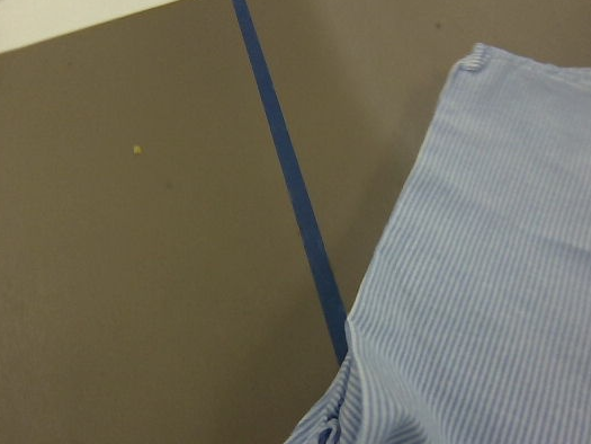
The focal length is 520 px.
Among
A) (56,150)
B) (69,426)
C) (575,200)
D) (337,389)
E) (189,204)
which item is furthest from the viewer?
(56,150)

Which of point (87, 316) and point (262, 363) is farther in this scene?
point (87, 316)

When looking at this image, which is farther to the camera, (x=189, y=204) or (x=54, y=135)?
(x=54, y=135)

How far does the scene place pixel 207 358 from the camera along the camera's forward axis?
0.793ft

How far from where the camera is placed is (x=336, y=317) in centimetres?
24.4

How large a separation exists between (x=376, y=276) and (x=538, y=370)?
3.05 inches

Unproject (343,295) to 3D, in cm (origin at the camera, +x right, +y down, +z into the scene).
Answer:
(2.3, 3.5, 24.9)

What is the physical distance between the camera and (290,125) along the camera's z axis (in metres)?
0.315

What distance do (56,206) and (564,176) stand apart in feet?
0.918

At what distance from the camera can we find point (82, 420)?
0.234 meters

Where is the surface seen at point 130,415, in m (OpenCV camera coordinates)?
(-0.074, 0.087, 0.233)

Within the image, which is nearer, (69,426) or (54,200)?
(69,426)

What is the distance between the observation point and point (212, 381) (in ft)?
0.773

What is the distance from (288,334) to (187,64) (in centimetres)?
21.2

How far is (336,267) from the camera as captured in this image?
25.8 centimetres

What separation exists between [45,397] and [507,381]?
0.675ft

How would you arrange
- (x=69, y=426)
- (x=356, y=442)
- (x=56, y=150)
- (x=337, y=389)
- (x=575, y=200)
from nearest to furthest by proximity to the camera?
(x=356, y=442) → (x=337, y=389) → (x=69, y=426) → (x=575, y=200) → (x=56, y=150)

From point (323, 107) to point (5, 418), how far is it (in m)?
0.235

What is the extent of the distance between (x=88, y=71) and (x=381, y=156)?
22.4cm

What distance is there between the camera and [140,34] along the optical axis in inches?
15.37

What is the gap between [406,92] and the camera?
31.6 centimetres

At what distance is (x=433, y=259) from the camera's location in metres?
0.246

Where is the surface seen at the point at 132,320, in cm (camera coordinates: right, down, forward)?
(-8.1, 4.9, 25.9)
